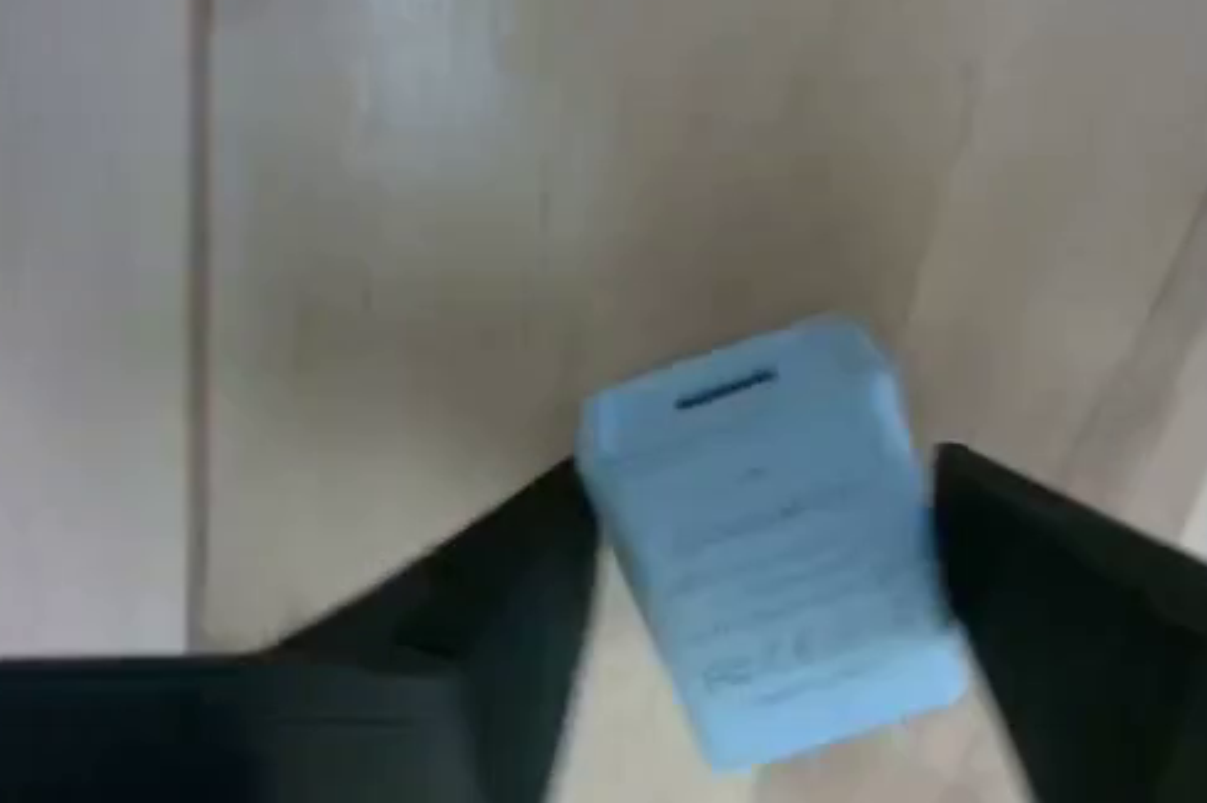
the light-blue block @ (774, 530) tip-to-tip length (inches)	2.0
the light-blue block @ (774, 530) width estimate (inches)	1.4
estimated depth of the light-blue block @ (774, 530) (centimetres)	8.8
